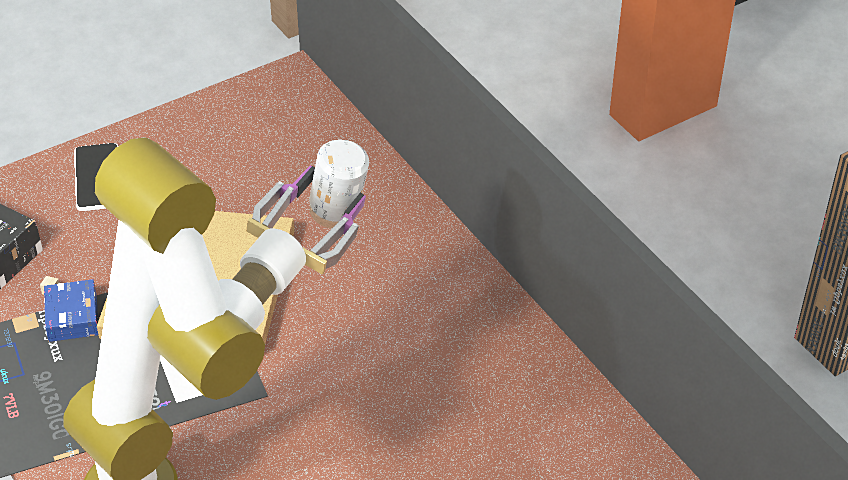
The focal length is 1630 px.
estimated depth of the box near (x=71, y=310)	2.31 metres
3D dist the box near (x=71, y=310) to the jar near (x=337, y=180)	0.53 metres
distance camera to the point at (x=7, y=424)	2.21 metres
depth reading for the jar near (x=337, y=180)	2.01 metres
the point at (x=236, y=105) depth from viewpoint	2.68 metres
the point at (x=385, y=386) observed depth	2.26 metres
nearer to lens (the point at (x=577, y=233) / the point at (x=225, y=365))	The point at (x=225, y=365)
